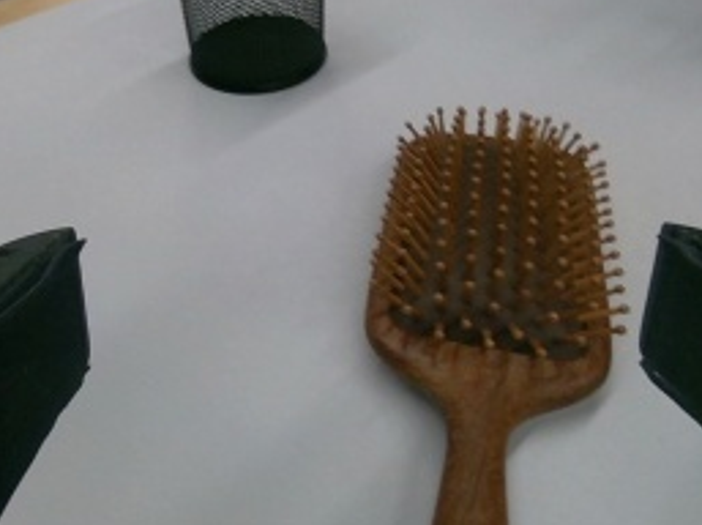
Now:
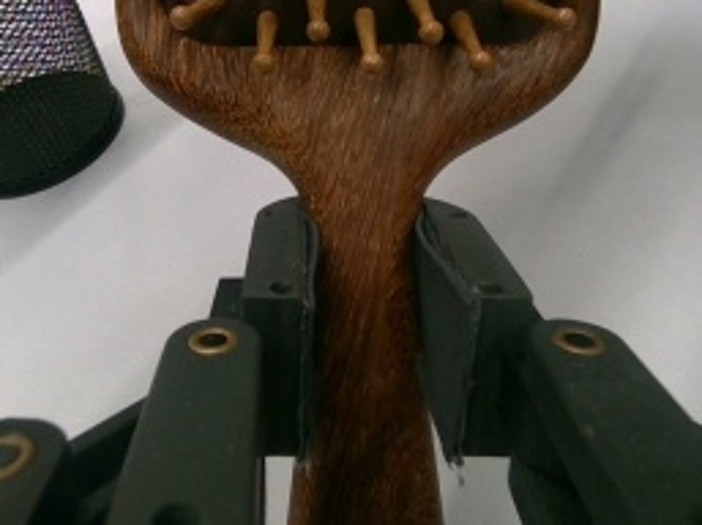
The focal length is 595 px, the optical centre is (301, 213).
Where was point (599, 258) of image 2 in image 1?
[696, 200]
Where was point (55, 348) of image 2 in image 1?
[291, 190]
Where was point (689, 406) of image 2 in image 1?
out of view
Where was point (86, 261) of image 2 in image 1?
[307, 142]
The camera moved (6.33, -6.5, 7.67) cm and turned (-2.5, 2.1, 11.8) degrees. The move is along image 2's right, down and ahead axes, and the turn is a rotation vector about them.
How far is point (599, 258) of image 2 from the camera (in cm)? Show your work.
Same point in image 1: (696, 200)
Lens distortion: small
With the camera's turn undone = (696, 200) rotated by (2.5, -2.1, -11.8) degrees = (654, 98)
Shift in y = 98 - 258 = -160 px
Pixels from centre = 98 - 213 = -115 px
Depth = (focal length × move down - pixels from centre × move ahead) / shift = (595 × (-6.5) - (-115) × 7.67) / (-160) = (-3867.5 - (-882.05)) / (-160) = -2985.45 / (-160) = 18.7 cm
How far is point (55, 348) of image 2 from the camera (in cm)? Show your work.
Same point in image 1: (291, 190)
Lens distortion: small
With the camera's turn undone = (291, 190) rotated by (2.5, -2.1, -11.8) degrees = (262, 169)
Shift in x = 262 - 55 = 207 px
Pixels from centre = 262 - 301 = -39 px
Depth = (focal length × move right - pixels from centre × move ahead) / shift = (595 × 6.33 - (-39) × 7.67) / 207 = (3766.35 - (-299.13)) / 207 = 4065.48 / 207 = 19.6 cm
